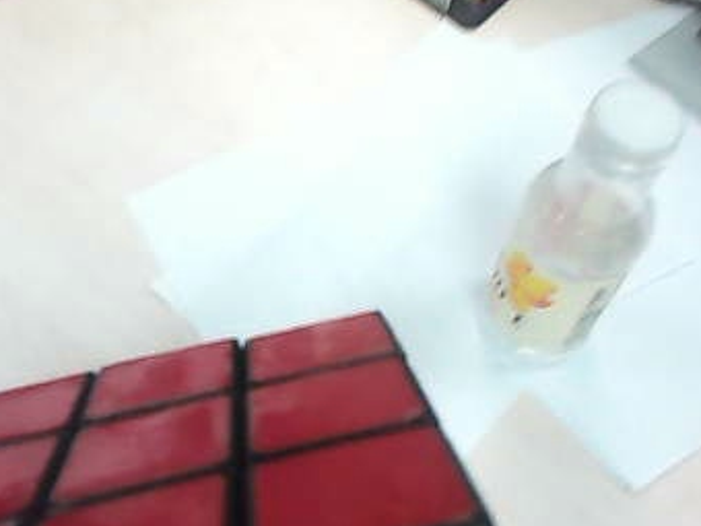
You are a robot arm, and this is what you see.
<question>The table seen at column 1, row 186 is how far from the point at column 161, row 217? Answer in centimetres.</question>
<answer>Roughly 10.9 centimetres.</answer>
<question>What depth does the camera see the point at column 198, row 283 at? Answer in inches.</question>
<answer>Depth: 22.8 inches.</answer>
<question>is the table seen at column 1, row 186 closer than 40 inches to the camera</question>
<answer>yep</answer>
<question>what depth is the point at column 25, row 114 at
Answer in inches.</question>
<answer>Looks like 24.9 inches.</answer>
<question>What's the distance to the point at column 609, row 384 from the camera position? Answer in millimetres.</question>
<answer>It's about 561 millimetres away.</answer>
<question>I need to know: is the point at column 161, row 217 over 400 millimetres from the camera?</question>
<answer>yep</answer>
